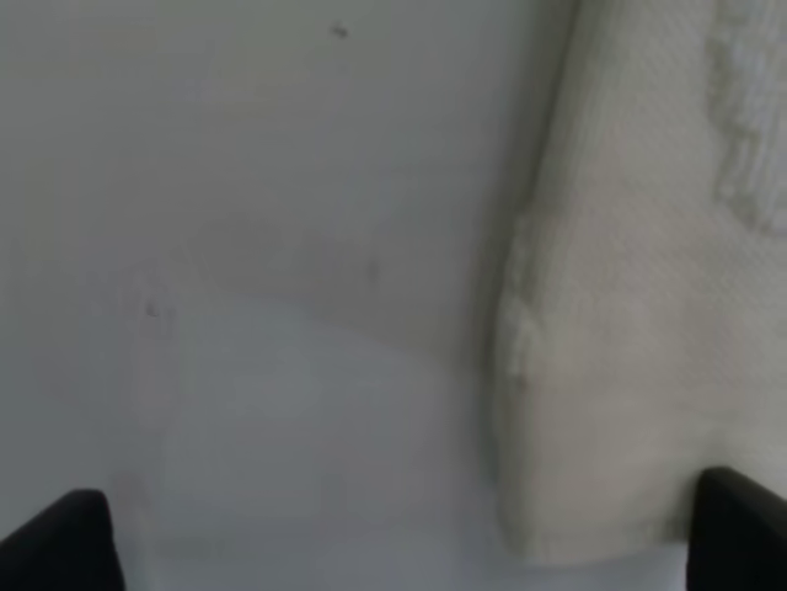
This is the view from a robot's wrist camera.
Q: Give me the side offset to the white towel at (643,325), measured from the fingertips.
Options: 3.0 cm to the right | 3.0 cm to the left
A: 3.0 cm to the right
